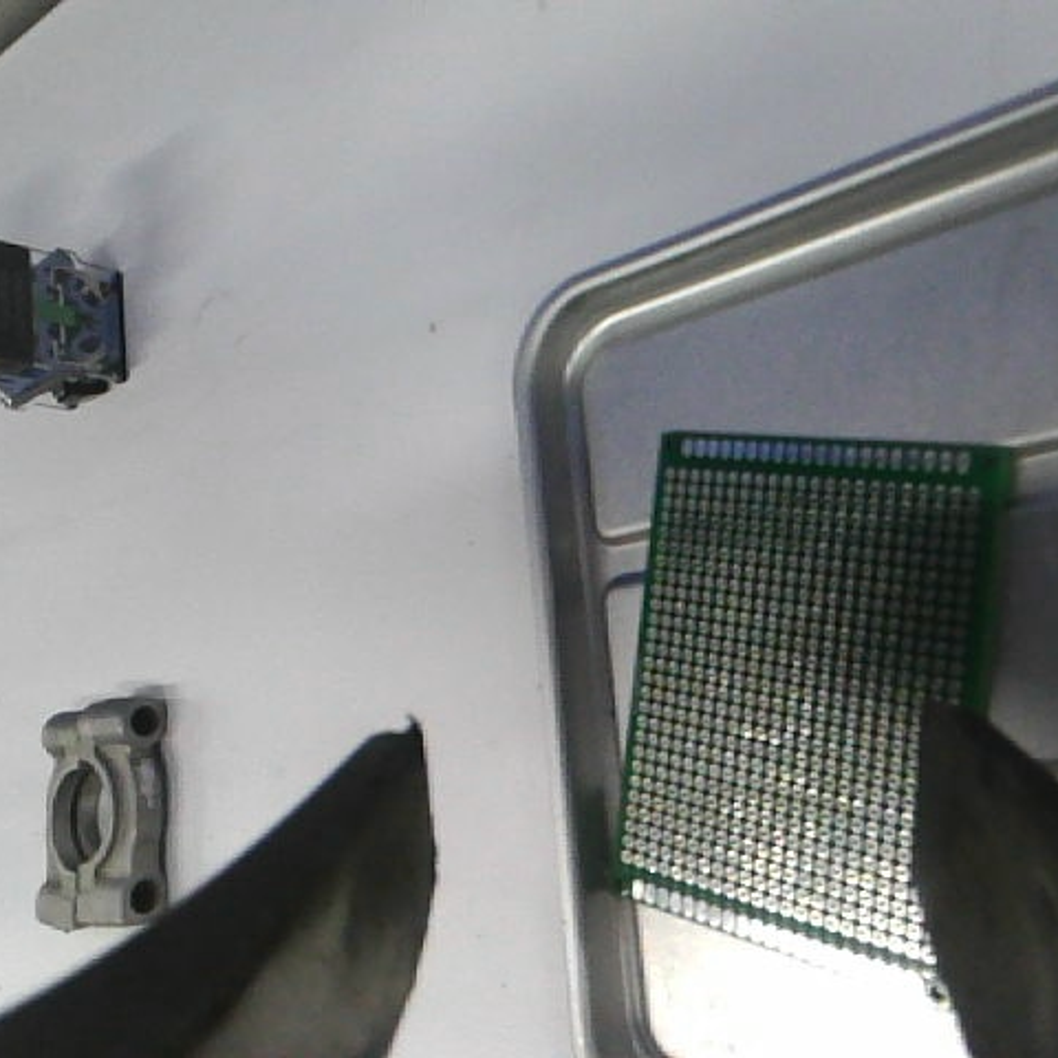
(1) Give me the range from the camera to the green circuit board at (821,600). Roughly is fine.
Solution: 170 millimeters, roughly.
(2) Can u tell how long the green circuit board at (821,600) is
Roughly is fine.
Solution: close to 79 millimeters
